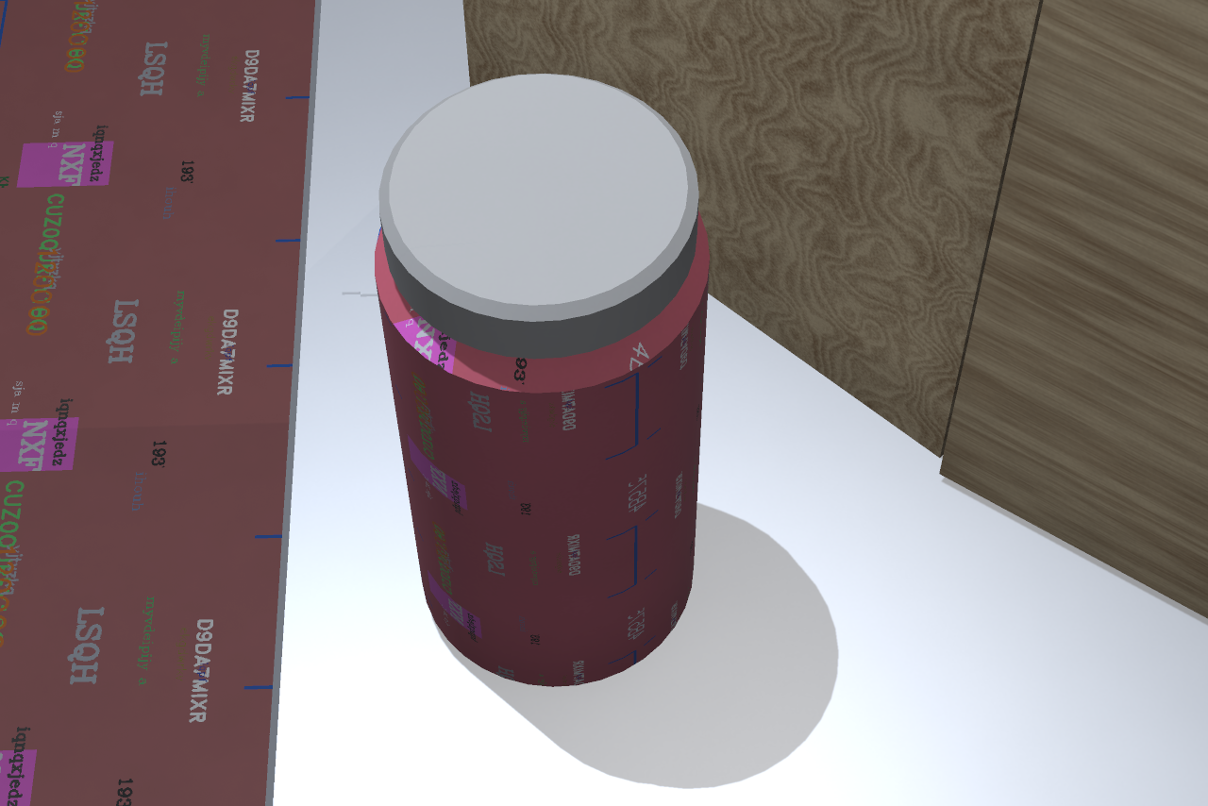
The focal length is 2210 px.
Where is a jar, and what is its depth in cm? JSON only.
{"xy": [547, 370], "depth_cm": 39.1}
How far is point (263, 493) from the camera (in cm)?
152.8
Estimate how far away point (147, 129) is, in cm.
171.5
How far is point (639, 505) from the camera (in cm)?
43.4
